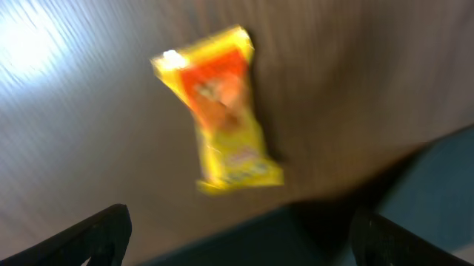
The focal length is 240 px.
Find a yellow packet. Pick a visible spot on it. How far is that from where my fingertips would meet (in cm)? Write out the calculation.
Where the fingertips would meet: at (235, 218), depth ≈ 9.5 cm
Yellow packet: at (201, 70), depth ≈ 16.1 cm
Ahead = object depth - fingertip depth = 16.1 - 9.5 = 6.6 cm
Right of the fingertips ≈ -2.3 cm
Down from the fingertips ≈ -7.6 cm
Distance = √(ahead² + right² + down²) = √(6.6² + (-2.3)² + (-7.6)²) = 10.3 cm
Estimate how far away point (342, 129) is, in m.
0.23
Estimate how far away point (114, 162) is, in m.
0.20
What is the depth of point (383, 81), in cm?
21.4
